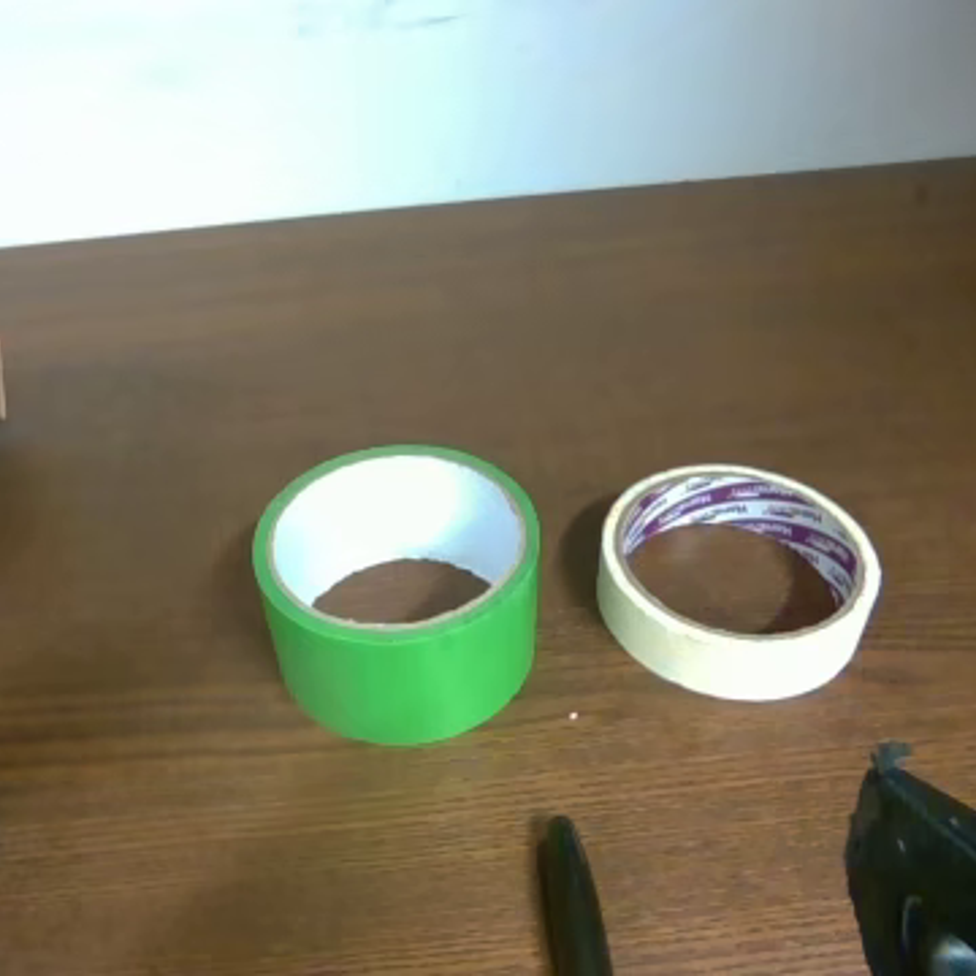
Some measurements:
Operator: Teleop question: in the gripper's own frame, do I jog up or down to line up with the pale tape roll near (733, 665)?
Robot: Down
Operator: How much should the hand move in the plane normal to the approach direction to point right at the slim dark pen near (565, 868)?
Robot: 3.9 centimetres right and 12.3 centimetres down
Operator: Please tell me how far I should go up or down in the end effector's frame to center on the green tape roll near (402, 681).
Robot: 8.7 centimetres down
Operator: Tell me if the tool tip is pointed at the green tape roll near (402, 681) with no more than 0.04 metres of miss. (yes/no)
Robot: No
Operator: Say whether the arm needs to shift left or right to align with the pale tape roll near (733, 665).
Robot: Right
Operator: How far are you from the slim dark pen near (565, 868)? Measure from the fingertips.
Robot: 16.5 centimetres
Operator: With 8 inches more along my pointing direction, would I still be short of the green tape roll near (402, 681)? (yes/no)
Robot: No
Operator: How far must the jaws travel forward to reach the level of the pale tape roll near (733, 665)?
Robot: 15.4 centimetres
